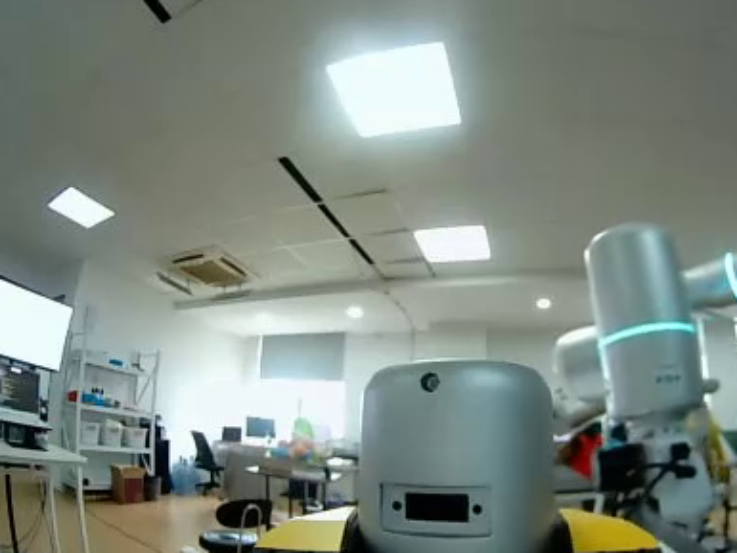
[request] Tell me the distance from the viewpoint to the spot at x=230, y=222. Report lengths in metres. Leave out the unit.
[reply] 3.40
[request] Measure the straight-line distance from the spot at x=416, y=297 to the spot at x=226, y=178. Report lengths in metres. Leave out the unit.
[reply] 2.57
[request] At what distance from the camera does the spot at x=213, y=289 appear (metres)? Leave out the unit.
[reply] 5.03
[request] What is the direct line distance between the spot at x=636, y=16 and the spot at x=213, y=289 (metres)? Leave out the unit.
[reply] 5.07
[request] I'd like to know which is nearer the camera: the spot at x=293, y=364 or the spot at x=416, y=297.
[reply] spot at x=416, y=297
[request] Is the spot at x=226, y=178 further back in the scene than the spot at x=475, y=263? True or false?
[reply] false
